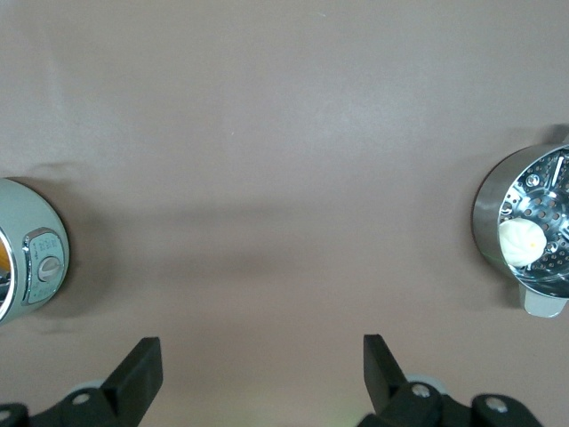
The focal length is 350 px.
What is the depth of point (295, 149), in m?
0.576
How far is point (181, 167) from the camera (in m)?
0.590
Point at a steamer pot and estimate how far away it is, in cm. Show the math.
Position in the image: (553, 226)
Edge pixels: (520, 150), (520, 301)
Size in the image = 301 - 150 = 151 px
Real size: about 24.4 cm
Distance from the camera = focal length * real size / size in the image = 350 * 24.4 / 151 = 56.6 cm
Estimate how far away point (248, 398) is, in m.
0.666
